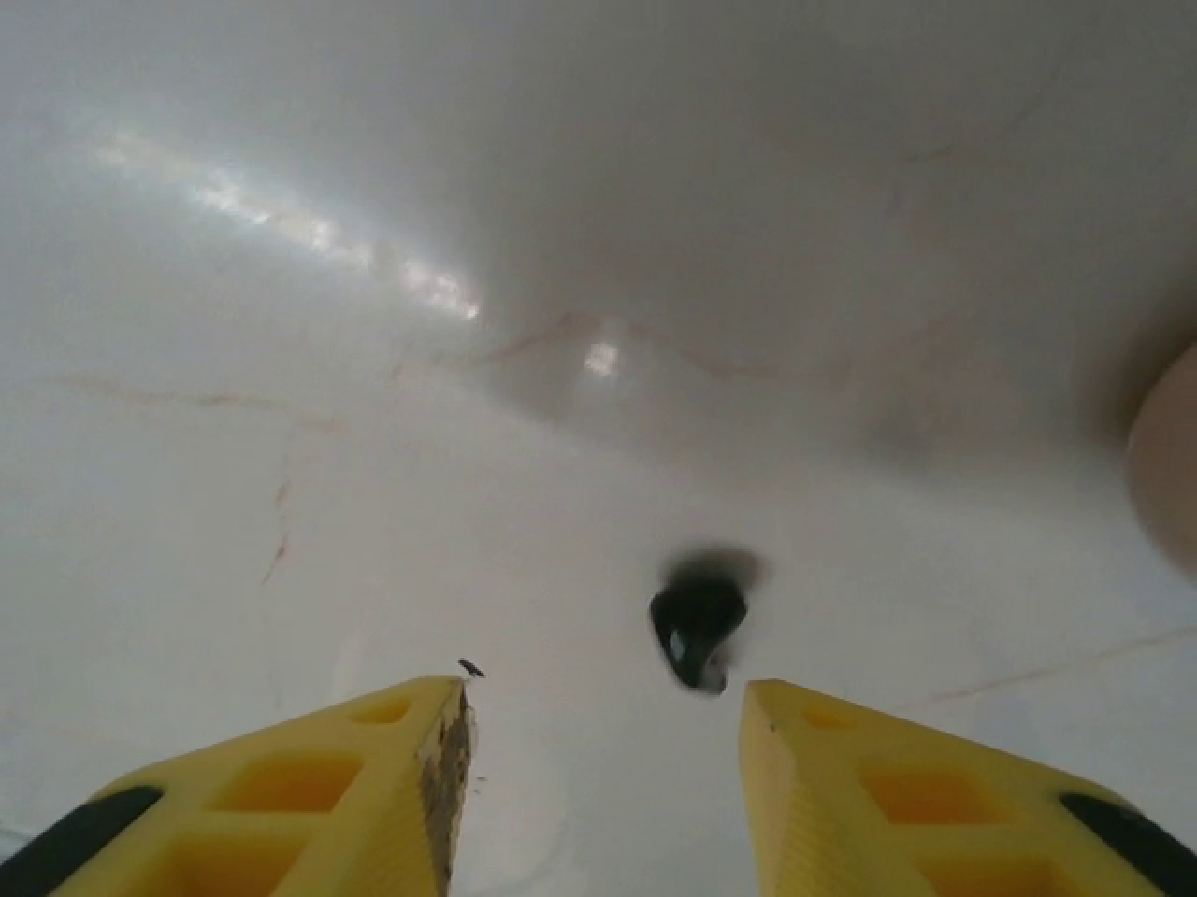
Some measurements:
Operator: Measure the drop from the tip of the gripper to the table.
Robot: Approx. 3.5 cm.
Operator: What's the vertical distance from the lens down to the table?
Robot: Approx. 8.5 cm.
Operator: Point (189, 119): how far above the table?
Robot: Approx. 0.0 cm.
